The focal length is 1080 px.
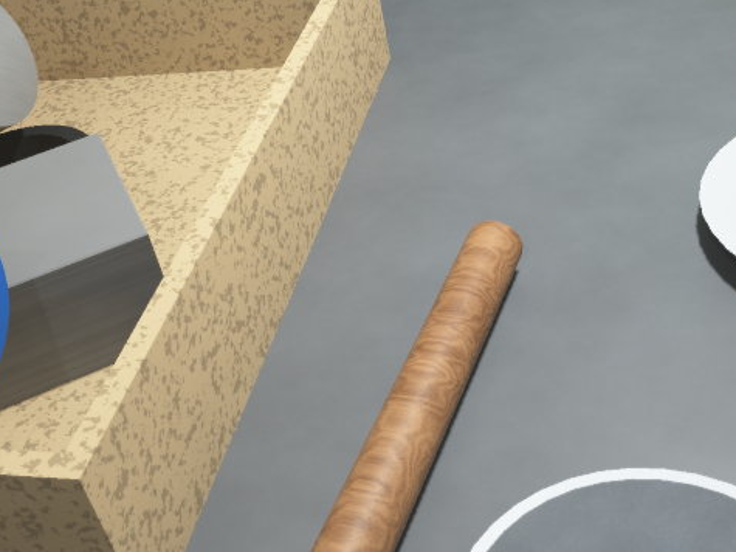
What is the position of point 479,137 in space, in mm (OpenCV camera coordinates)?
(59, -74, 574)

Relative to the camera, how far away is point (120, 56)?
0.70 metres

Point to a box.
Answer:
(58, 264)

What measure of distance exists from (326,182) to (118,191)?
112 mm

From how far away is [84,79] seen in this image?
2.335 feet

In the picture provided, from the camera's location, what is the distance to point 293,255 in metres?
0.50

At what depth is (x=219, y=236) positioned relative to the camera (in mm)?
418

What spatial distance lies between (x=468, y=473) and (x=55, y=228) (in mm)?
205

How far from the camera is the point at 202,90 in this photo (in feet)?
2.19

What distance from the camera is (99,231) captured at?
0.45m

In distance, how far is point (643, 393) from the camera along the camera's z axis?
411 millimetres

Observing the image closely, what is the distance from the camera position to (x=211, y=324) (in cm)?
41.2

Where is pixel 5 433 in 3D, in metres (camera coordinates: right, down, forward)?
(-0.152, 0.066, 0.452)
